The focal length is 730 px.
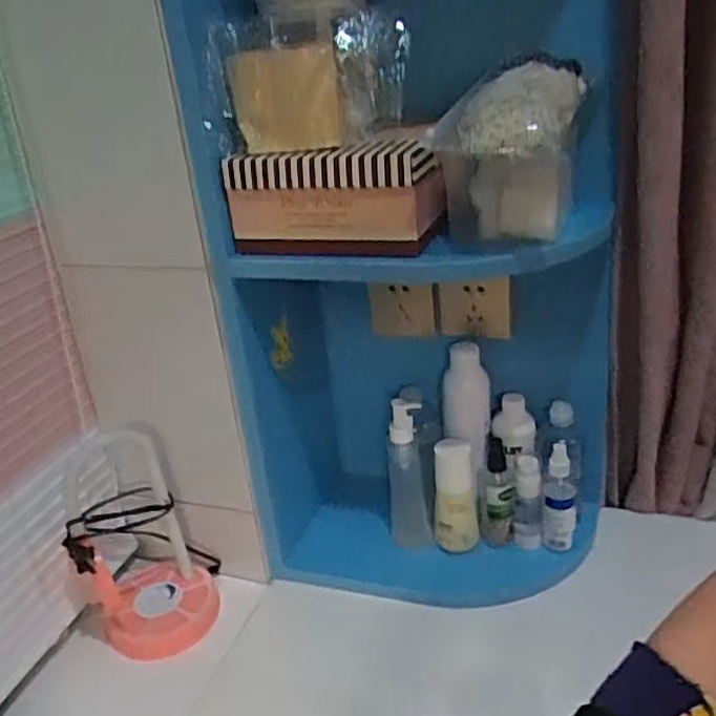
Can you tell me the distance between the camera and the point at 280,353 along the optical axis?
832 mm

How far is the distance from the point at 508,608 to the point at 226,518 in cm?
34.4

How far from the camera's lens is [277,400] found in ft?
2.818

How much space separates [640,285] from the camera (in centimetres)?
76.5

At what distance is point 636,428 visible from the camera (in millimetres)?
868

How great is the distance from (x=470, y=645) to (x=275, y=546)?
25.6 centimetres

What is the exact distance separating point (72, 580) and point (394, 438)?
0.385 m

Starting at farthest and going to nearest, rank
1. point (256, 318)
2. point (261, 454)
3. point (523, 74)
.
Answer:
point (261, 454) → point (256, 318) → point (523, 74)

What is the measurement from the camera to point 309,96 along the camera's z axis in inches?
25.78

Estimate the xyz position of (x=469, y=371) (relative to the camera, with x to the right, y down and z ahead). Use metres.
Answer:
(0.130, 0.015, 0.851)

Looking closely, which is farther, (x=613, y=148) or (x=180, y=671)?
(x=180, y=671)

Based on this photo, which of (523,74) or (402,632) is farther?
(402,632)

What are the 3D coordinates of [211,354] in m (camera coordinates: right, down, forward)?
(-0.161, -0.004, 0.806)

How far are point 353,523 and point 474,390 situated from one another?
8.88 inches

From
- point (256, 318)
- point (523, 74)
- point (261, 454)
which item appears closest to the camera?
point (523, 74)

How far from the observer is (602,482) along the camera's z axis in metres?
0.920

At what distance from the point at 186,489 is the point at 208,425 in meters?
0.085

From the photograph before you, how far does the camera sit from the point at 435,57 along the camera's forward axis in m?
0.639

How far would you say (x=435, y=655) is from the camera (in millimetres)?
786

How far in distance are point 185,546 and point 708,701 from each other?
0.630 metres

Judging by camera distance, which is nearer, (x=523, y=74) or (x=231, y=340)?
(x=523, y=74)

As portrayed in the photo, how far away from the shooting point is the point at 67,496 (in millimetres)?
825

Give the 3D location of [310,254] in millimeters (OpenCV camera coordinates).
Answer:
(-46, -100, 705)
